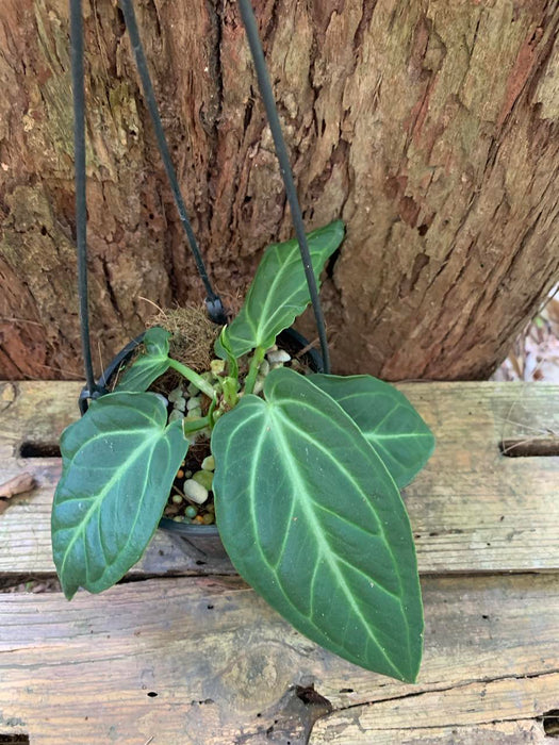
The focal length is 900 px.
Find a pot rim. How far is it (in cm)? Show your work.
Position in the image: (125, 357)
Edge pixels: (159, 529), (291, 327)
Span in the image = √((291 − 159)² + (529 − 327)²) = 241 px
Physical span ≈ 13.4 cm
Distance = focal length × physical span ÷ span in the image = 900 × 13.4 ÷ 241 = 50.0 cm
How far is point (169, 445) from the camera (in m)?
0.44
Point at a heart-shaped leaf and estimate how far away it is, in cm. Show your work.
Position in the image: (318, 525)
Edge pixels: (250, 395), (399, 678)
Span in the image = √((399 − 250)² + (678 − 395)²) = 320 px
Physical span ≈ 14.8 cm
Distance = focal length × physical span ÷ span in the image = 900 × 14.8 ÷ 320 = 41.6 cm
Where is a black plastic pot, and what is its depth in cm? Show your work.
Position in the image: (184, 531)
Edge pixels: (176, 542), (282, 331)
Span in the image = √((282 − 176)² + (542 − 331)²) = 236 px
Physical span ≈ 13.6 cm
Distance = focal length × physical span ÷ span in the image = 900 × 13.6 ÷ 236 = 51.9 cm
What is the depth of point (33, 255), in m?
0.53
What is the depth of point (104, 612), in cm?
51.9
